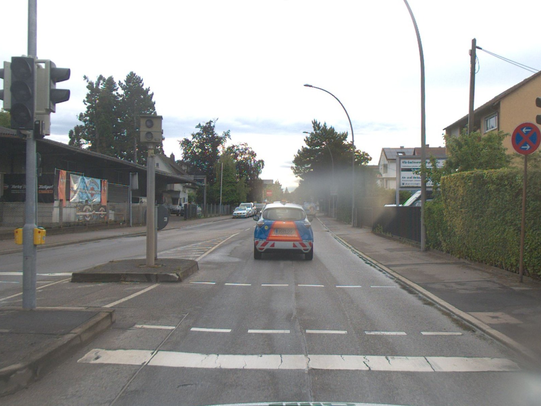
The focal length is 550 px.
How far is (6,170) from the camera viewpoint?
30.2 meters

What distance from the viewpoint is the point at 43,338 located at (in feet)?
18.0

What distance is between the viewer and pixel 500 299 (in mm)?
8581

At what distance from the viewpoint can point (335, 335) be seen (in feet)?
21.3

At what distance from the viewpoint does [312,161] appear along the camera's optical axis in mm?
76443

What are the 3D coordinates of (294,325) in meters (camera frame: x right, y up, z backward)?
(0.31, -1.52, -7.14)

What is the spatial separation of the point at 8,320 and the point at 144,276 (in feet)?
14.1

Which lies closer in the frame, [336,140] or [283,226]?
[283,226]

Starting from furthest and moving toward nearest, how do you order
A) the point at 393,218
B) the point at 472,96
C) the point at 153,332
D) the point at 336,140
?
the point at 336,140
the point at 393,218
the point at 472,96
the point at 153,332

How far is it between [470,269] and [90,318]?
30.1 ft

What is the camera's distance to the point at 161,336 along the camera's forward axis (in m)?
6.35

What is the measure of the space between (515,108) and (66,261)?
1511 inches

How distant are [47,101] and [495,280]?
8.56 m

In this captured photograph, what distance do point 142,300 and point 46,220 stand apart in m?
20.2

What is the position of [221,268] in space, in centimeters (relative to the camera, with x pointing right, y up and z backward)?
(-120, -153, -1338)

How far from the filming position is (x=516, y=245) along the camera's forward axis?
10963 millimetres

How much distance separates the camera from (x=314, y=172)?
7431 cm

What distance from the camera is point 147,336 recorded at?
632 cm

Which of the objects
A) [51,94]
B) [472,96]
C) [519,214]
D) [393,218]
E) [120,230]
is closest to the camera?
[51,94]

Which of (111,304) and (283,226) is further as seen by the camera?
(283,226)

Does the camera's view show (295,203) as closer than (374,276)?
No

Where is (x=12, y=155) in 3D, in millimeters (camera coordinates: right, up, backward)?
(-14355, 2489, -30660)

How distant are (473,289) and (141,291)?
587cm
